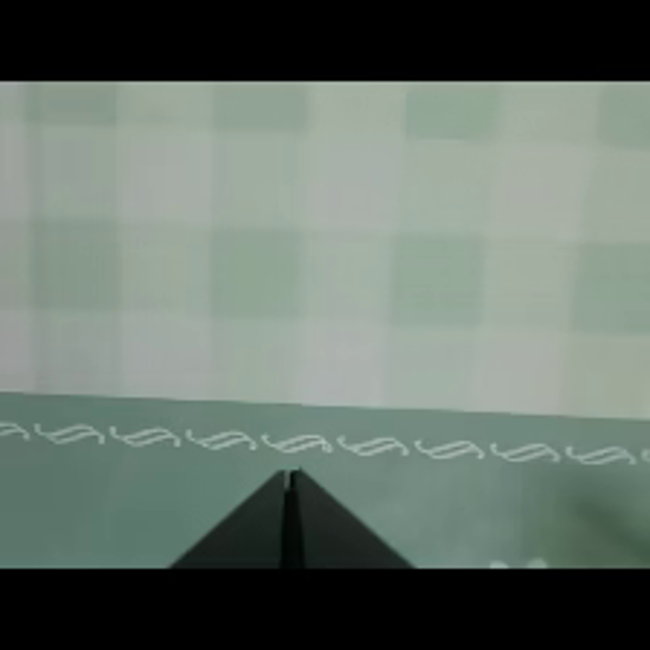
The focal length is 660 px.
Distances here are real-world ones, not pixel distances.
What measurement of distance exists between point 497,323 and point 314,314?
0.08 metres

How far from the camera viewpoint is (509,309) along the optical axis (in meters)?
0.30

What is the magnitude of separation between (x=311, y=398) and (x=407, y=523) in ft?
0.26

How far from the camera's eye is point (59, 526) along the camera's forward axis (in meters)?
0.33

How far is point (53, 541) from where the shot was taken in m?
0.33

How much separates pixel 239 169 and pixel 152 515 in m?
0.17

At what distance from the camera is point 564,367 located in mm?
310

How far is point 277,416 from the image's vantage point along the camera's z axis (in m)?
0.32

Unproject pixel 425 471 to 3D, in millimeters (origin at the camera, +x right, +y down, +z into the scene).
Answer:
(69, 54, 322)

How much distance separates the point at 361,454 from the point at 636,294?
0.14m

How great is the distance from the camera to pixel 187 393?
0.32m

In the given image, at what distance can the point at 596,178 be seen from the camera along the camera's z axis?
290 millimetres

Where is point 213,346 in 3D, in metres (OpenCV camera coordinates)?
(-0.032, -0.007, 0.310)

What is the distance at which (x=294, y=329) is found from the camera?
1.008 ft

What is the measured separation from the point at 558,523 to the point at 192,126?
254 mm

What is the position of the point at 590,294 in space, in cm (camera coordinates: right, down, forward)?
(14.0, -3.0, 30.2)

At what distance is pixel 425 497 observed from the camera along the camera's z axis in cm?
32.5

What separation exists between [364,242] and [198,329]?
3.35 inches
